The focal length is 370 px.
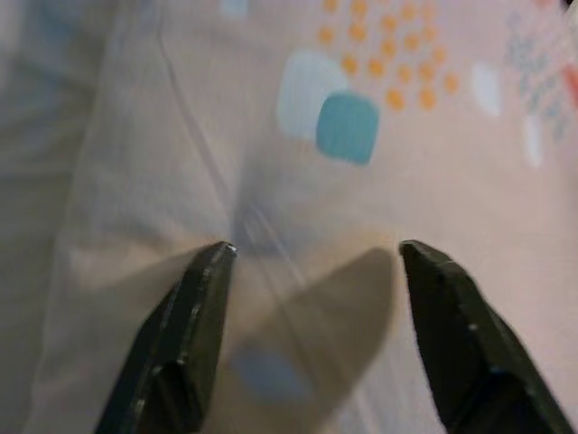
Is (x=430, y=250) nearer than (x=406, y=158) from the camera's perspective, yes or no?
Yes

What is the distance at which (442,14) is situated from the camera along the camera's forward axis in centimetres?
15.9

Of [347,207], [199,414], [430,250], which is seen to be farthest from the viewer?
[347,207]

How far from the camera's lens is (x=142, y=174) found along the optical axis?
0.10 m

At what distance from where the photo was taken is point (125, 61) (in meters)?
0.11

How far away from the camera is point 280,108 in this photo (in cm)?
11.8

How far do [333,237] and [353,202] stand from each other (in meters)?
0.01

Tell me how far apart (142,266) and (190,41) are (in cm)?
7.0

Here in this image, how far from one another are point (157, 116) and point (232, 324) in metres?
0.06

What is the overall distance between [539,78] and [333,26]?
120 mm

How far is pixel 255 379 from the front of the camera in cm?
10.1

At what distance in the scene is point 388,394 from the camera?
10.8 centimetres

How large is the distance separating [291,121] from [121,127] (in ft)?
0.17

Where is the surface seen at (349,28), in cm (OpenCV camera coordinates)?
(2.1, -6.9, 13.3)

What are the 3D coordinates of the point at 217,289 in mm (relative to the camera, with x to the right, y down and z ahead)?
(-18, 18, 91)

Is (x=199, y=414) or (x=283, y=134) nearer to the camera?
(x=199, y=414)

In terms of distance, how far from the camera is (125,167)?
0.10m

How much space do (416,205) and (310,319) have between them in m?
0.06

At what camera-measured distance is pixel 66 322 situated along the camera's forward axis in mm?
97

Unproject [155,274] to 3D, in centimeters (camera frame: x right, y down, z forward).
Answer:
(-3.7, 1.5, 10.0)

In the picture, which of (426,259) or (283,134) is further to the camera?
(283,134)

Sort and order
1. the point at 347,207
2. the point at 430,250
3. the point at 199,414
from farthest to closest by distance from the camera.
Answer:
the point at 347,207
the point at 430,250
the point at 199,414

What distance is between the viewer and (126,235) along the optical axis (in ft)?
0.33
